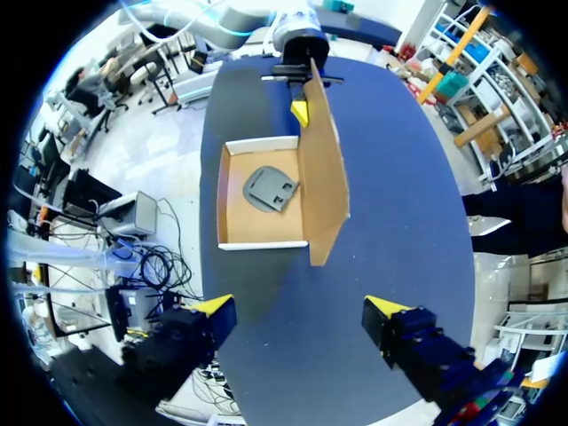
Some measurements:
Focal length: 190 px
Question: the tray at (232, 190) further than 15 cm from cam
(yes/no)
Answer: Yes.

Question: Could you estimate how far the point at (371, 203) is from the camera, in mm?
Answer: 358 mm.

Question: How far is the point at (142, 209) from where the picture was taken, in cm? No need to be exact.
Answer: 78 cm.

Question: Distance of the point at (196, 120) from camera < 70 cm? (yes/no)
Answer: No.

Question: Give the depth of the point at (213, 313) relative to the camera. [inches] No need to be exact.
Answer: 3 in.

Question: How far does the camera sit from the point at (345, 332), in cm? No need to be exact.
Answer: 30 cm.

